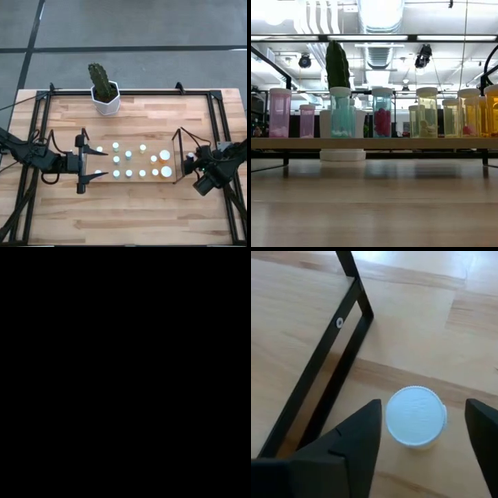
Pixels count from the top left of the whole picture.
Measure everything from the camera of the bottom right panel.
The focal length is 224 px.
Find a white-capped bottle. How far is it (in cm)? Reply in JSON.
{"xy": [416, 418], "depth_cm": 9.7}
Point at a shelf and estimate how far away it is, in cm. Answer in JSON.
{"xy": [324, 345], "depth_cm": 14.1}
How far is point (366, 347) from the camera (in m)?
0.185
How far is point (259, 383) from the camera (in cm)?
13.5
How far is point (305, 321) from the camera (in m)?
0.148
